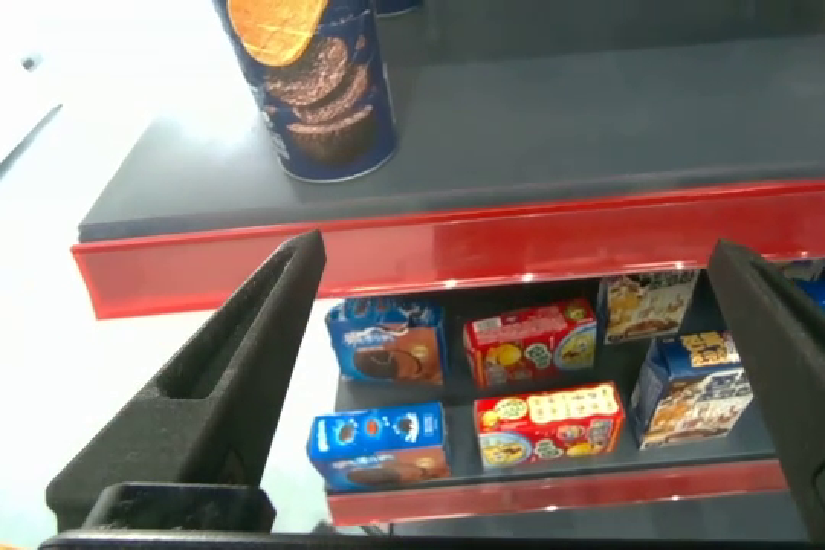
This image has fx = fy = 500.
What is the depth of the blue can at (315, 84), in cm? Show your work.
Actual size ≈ 5.6 cm
Endpoints: (254, 94), (384, 73)
Apparent size = √((384 - 254)² + (94 - 73)²) = 132 px
Depth = focal length · actual size / apparent size = 500 · 5.6 / 132 = 21.2 cm
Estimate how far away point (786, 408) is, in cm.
9.5
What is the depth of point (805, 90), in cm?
27.7
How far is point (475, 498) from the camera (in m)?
0.54
